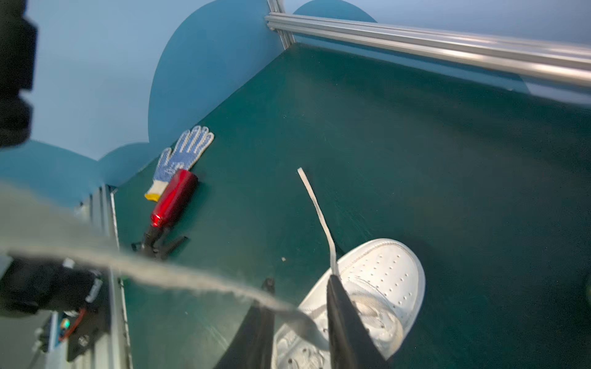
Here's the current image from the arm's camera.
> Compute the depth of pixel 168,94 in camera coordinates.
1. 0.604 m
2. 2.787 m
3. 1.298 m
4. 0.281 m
1. 0.604 m
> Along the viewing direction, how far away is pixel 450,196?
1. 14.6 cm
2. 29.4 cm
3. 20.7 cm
2. 29.4 cm
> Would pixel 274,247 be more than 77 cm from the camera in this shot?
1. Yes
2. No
2. No
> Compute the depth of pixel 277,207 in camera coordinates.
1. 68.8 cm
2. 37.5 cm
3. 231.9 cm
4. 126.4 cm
2. 37.5 cm
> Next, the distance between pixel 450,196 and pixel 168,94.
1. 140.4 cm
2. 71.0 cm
2. 71.0 cm
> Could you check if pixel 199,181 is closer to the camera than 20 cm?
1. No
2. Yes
1. No
